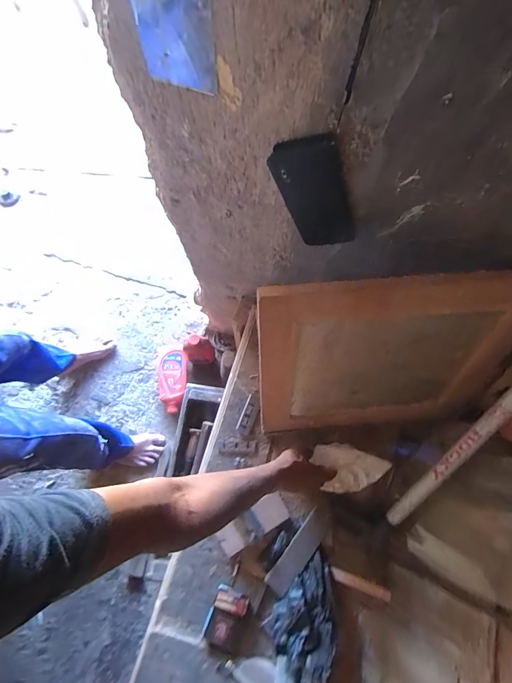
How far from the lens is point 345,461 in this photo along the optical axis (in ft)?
2.235

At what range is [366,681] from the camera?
1.953 ft

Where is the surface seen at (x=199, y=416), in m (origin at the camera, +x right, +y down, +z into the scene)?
(-0.178, 0.236, 1.022)

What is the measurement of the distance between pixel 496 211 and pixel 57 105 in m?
2.067

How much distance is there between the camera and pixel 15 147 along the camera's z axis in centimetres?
151.8

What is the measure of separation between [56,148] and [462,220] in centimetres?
183.5

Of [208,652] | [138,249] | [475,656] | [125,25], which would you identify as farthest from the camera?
[138,249]

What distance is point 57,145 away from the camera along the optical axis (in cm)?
156.0

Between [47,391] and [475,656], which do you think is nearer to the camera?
[475,656]

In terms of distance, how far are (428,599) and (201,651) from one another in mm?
435

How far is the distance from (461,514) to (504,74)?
25.87 inches

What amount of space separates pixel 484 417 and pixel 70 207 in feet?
5.532

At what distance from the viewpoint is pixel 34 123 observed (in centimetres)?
157.5

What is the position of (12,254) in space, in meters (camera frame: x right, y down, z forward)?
(-1.047, -0.372, 1.391)

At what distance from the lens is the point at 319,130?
1.210ft

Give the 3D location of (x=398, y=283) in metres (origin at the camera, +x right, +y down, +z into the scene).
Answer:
(0.191, -0.077, 0.435)

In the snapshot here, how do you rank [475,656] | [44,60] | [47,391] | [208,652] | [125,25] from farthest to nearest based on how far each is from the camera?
[44,60], [47,391], [208,652], [475,656], [125,25]

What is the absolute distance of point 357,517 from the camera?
2.224 ft

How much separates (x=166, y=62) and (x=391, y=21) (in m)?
0.226

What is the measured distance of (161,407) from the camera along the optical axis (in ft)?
3.942

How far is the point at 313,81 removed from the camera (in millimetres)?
325

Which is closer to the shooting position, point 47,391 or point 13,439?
point 13,439

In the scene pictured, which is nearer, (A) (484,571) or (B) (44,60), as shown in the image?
(A) (484,571)
